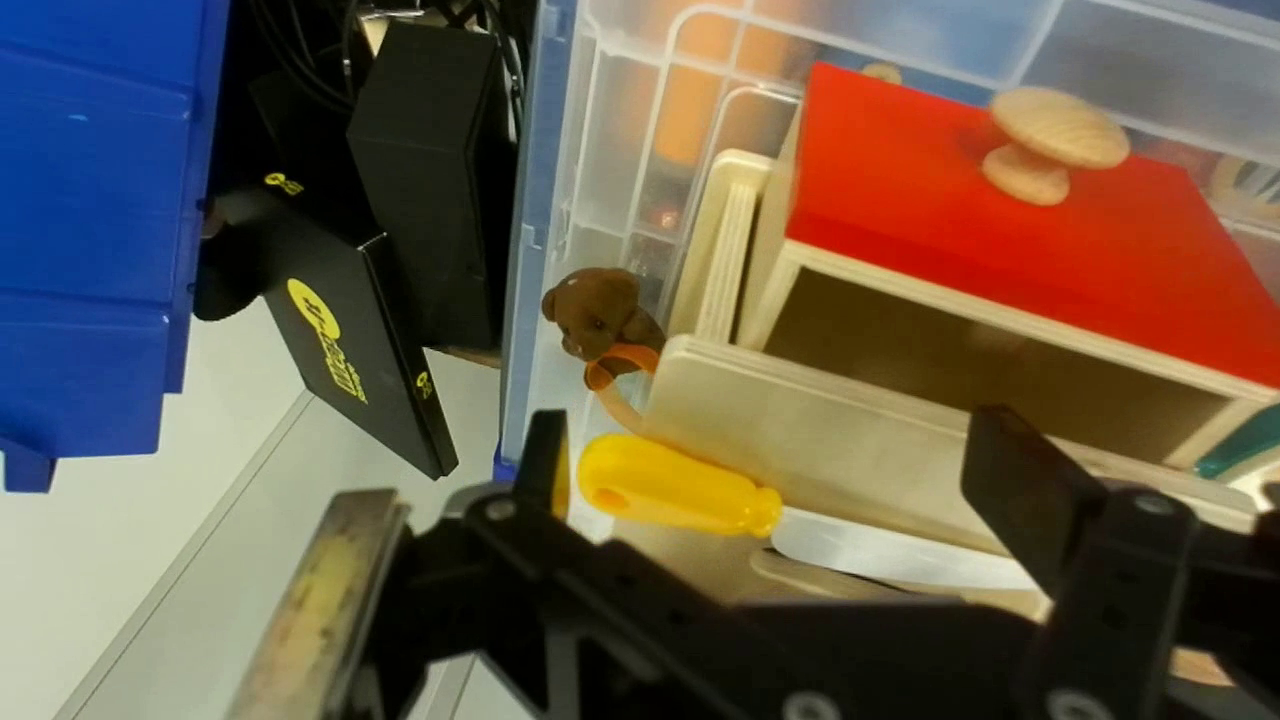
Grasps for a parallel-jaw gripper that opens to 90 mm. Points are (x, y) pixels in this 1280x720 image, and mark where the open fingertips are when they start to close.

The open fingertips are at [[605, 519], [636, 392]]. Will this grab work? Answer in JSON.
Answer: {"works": true}

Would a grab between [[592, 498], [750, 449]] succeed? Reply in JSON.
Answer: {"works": false, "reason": "slips"}

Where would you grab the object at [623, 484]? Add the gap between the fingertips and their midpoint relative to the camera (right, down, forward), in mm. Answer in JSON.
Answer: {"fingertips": [[666, 531], [682, 411]], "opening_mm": 51, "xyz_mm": [10, 32, 202]}

